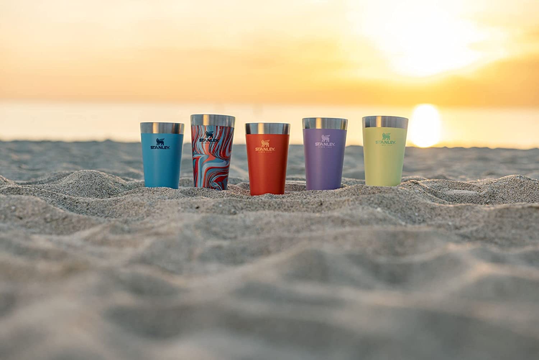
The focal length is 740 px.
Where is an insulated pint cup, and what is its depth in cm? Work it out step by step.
Pixel: (212, 149)
Opposite edges: (211, 188), (212, 114)
Size in the image = √((212 - 211)² + (188 - 114)²) = 74 px
True size ≈ 15.1 cm
Depth = focal length × true size / size in the image = 740 × 15.1 / 74 = 151.0 cm
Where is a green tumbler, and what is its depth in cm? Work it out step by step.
Pixel: (383, 149)
Opposite edges: (382, 186), (385, 116)
Size in the image = √((385 - 382)² + (186 - 116)²) = 70 px
True size ≈ 13.8 cm
Depth = focal length × true size / size in the image = 740 × 13.8 / 70 = 145.9 cm
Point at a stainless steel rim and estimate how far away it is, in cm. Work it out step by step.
Pixel: (325, 123)
Opposite edges: (303, 122), (348, 123)
Size in the image = √((348 - 303)² + (123 - 122)²) = 45 px
True size ≈ 8.8 cm
Depth = focal length × true size / size in the image = 740 × 8.8 / 45 = 144.7 cm
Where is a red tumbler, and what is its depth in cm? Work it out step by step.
Pixel: (267, 156)
Opposite edges: (267, 122), (267, 193)
Size in the image = 193 - 122 = 71 px
True size ≈ 14.0 cm
Depth = focal length × true size / size in the image = 740 × 14.0 / 71 = 145.9 cm
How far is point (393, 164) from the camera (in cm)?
148.3
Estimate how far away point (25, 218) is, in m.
1.257
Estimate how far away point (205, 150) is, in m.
1.514
